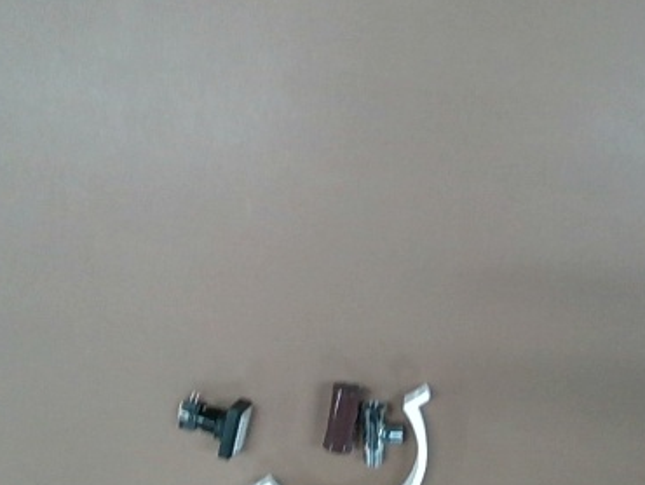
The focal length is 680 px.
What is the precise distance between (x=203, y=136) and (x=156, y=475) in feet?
1.056

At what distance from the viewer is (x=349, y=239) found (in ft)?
1.997

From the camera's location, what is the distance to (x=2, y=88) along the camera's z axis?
0.613m

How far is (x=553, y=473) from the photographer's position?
61.9 centimetres

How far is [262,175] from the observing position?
0.607 meters

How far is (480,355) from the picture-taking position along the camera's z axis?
612 mm

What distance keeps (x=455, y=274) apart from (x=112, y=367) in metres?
0.329

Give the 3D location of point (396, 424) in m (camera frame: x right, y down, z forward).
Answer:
(0.069, 0.170, 0.616)

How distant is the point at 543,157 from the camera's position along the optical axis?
59.1 cm

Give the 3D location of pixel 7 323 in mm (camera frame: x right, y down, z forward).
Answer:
(-290, 76, 636)

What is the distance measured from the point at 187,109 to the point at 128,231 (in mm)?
121

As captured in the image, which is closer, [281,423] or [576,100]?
[576,100]

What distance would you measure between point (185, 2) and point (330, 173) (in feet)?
0.619

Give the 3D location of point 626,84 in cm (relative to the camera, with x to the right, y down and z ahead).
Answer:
(26.4, -13.7, 58.0)

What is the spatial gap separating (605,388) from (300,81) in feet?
1.294

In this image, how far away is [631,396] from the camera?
608mm

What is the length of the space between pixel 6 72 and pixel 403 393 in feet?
1.484

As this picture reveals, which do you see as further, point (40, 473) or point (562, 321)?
point (40, 473)

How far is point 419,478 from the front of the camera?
2.015 ft

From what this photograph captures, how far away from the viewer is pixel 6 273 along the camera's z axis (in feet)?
2.070
